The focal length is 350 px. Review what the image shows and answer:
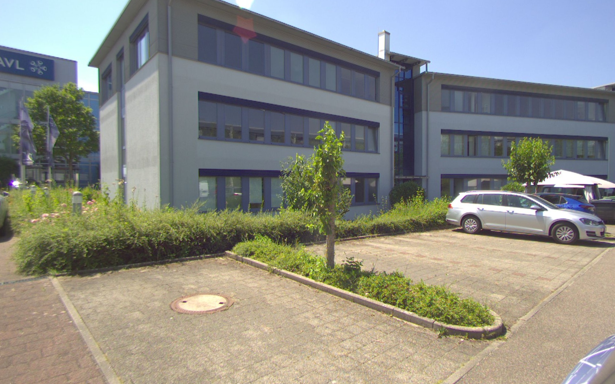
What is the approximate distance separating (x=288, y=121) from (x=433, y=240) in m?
10.7

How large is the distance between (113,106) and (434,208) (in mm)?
18375

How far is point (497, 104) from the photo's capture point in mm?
26776

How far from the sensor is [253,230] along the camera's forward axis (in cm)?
764

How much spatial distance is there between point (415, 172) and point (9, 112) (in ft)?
138

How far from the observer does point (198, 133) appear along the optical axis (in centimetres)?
1499

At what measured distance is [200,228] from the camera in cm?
702

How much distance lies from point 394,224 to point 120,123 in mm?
16657

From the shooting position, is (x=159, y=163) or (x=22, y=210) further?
(x=159, y=163)

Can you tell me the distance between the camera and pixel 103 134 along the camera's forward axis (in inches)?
910

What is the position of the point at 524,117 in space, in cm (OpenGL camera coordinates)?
(1720, 570, -2722)

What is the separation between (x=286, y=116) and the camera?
709 inches

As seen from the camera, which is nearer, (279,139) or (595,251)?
(595,251)

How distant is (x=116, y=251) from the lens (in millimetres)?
6002

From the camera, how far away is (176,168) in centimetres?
1437

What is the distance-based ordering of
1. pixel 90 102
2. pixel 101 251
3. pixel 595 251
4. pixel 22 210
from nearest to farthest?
pixel 101 251, pixel 595 251, pixel 22 210, pixel 90 102

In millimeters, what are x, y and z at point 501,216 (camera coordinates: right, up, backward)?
(6283, -756, -11148)

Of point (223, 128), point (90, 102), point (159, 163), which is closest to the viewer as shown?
point (159, 163)

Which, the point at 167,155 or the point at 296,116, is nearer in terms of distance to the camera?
the point at 167,155

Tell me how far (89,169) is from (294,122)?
35.0m

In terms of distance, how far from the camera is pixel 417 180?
2163 cm

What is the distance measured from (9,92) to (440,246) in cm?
4663

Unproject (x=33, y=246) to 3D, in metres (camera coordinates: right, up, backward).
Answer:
(-4.40, -0.84, -5.65)
